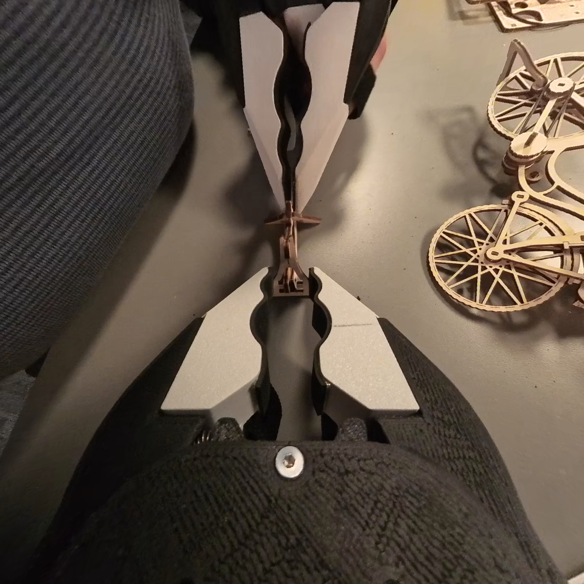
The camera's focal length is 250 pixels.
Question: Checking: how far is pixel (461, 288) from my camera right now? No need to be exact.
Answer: 15 centimeters

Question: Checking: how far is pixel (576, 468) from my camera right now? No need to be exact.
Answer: 12 centimeters

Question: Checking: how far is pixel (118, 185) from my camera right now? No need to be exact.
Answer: 14 centimeters

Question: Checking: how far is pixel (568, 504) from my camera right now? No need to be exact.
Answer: 11 centimeters

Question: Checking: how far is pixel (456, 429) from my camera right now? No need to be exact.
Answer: 6 centimeters

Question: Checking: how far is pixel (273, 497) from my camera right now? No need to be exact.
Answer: 5 centimeters

